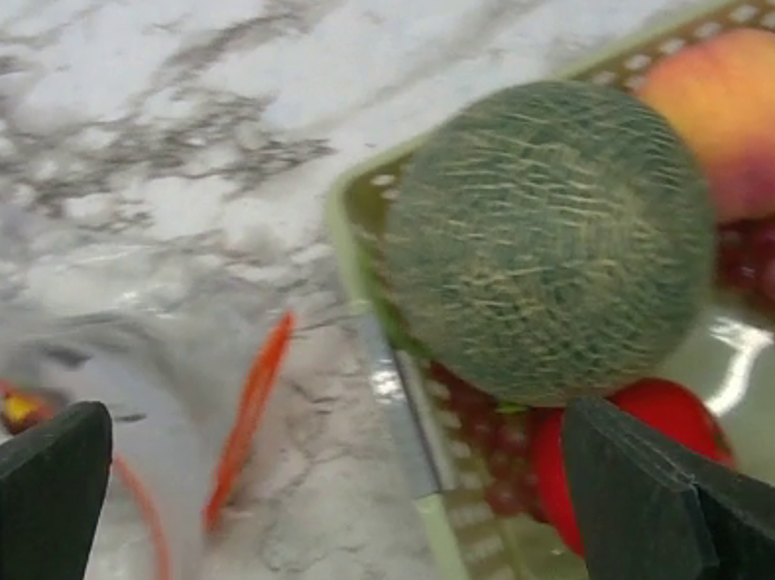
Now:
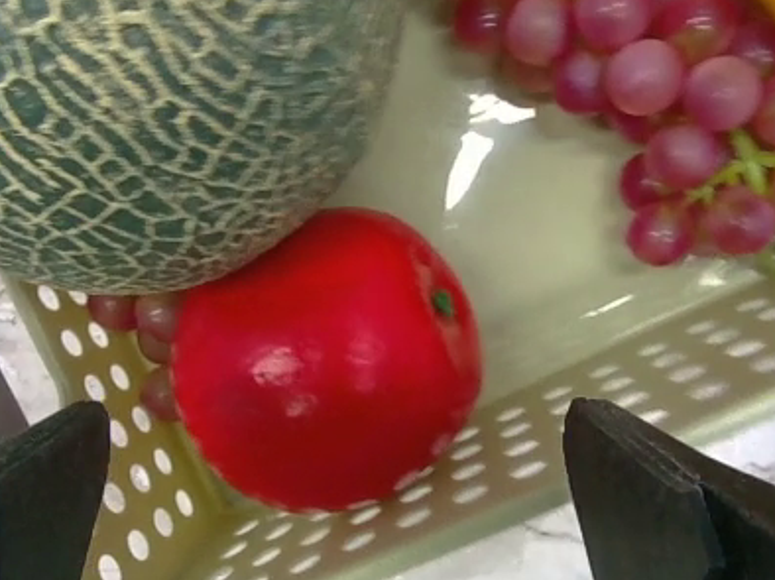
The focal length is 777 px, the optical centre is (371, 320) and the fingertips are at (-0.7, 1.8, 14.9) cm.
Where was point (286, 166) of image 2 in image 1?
[657, 337]
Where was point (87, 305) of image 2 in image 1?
[463, 430]
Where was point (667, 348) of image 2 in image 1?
out of view
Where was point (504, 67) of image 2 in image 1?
[758, 302]
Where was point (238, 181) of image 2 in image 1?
[635, 342]
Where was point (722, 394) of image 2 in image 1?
out of view
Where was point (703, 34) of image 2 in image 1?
out of view
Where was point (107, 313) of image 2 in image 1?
[477, 436]
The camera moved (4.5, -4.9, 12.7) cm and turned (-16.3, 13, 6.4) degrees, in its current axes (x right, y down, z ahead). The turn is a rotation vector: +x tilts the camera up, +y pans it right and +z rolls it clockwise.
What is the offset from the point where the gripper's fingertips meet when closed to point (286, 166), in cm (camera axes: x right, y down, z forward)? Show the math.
Same point in image 1: (657, 337)
Lens distortion: small
Corrected for the turn = (657, 337) rotated by (16.3, -13, -6.4) degrees = (463, 94)
Shift in x = 463 - 286 = 177 px
Pixels from centre = 463 - 371 = 92 px
Depth = (focal length * move right - pixels from centre * move ahead) / shift = (777 * 4.5 - 92 * 12.7) / 177 = (3496.5 - 1168.4) / 177 = 2328.1 / 177 = 13.2 cm
Right of the camera = (x - centre x) * depth / focal length = (286 - 371) * 13.2 / 777 = -1.4 cm
Down from the camera = (y - centre y) * depth / focal length = (166 - 320) * 13.2 / 777 = -2.6 cm
Offset = (right, down, depth) - fingertips = (-1.4, -2.6, 13.2) - (-0.7, 1.8, 14.9) = (-0.7, -4.4, -1.7) cm
Would the fingertips close on that exact spot? no
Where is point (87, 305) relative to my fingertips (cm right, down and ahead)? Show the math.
Same point in image 1: (463, 430)
Lens distortion: small
Corrected for the turn = (463, 430) rotated by (16.3, -13, -6.4) degrees = (284, 206)
Shift in x = 284 - 87 = 197 px
Pixels from centre = 284 - 371 = -87 px
Depth = (focal length * move right - pixels from centre * move ahead) / shift = (777 * 4.5 - (-87) * 12.7) / 197 = (3496.5 - (-1104.9)) / 197 = 4601.4 / 197 = 23.4 cm
Right of the camera = (x - centre x) * depth / focal length = (87 - 371) * 23.4 / 777 = -8.6 cm
Down from the camera = (y - centre y) * depth / focal length = (305 - 320) * 23.4 / 777 = -0.5 cm
Offset = (right, down, depth) - fingertips = (-8.6, -0.5, 23.4) - (-0.7, 1.8, 14.9) = (-7.9, -2.3, 8.5) cm
Would the fingertips close on that exact spot? no
